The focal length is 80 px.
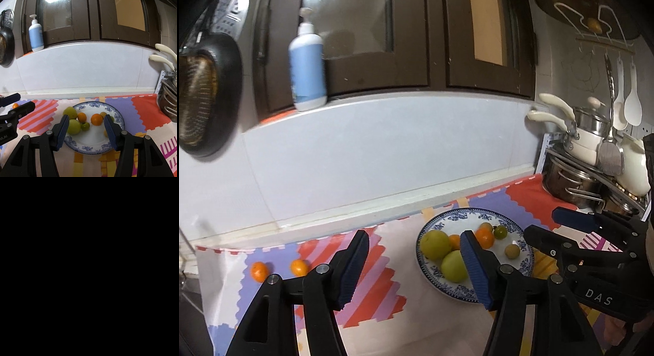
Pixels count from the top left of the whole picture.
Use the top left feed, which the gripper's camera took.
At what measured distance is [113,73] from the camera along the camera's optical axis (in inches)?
13.05

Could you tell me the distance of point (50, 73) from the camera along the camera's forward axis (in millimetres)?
328

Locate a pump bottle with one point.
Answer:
[36, 36]

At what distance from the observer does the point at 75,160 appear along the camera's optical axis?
15.9 centimetres

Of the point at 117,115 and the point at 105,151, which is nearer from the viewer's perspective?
the point at 105,151

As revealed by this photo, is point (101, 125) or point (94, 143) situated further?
point (101, 125)

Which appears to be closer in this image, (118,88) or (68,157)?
(68,157)

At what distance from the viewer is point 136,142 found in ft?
0.199

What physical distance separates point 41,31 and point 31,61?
14.2 cm

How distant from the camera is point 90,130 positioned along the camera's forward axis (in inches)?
9.65

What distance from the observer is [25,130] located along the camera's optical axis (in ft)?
0.743

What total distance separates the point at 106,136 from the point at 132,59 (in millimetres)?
300

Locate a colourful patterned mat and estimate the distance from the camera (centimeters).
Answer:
[146, 113], 28.2 centimeters

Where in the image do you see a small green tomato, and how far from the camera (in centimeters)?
(85, 126), 23.8 centimeters

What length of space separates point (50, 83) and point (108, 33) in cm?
33.9

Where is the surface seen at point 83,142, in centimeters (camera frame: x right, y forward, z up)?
(-1.4, 20.4, -15.4)

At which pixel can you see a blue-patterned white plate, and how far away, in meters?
[93, 148], 0.183 meters

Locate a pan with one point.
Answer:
(3,47)

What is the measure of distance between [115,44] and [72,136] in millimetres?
347

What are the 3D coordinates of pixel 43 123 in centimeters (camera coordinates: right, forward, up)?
(-17.0, 26.5, -13.2)

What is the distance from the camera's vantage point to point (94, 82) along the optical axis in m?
0.354

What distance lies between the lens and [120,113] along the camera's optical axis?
0.298 metres
